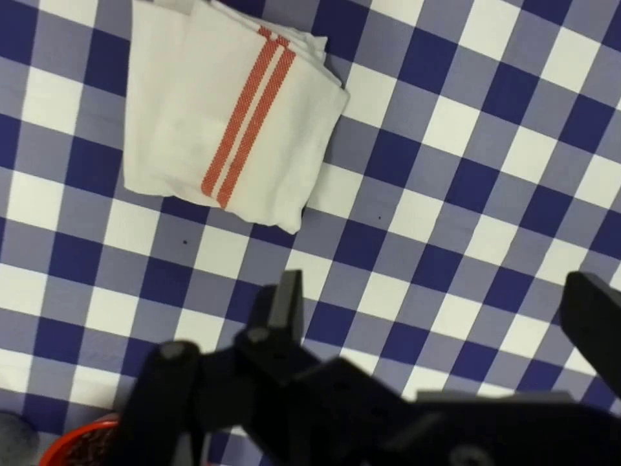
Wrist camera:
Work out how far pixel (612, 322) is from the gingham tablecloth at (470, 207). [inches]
Going straight from pixel (612, 322) to the gingham tablecloth at (470, 207) covers 12.9 in.
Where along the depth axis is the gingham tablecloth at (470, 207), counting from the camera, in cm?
In camera coordinates, the gingham tablecloth at (470, 207) has a depth of 44.6 cm.
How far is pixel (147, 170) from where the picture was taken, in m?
The distance from the camera to pixel (147, 170) is 0.405 m.
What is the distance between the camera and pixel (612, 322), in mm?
Looking through the camera, pixel (612, 322) is about 129 mm away.
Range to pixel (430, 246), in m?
Pixel (430, 246) has a depth from the camera of 0.457 m.
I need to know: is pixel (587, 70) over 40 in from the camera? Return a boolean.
False
